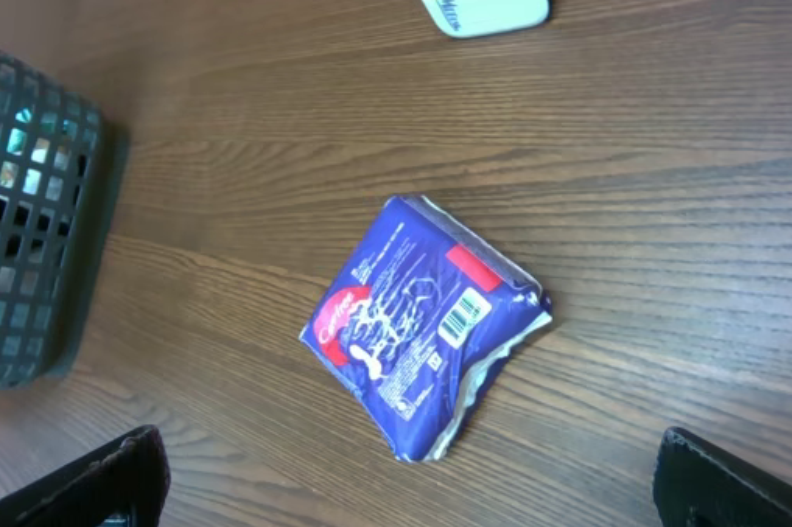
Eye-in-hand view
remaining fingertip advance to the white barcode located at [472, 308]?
about 18.2 centimetres
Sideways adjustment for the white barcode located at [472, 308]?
3.6 centimetres to the right
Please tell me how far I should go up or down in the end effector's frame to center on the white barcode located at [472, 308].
6.9 centimetres down
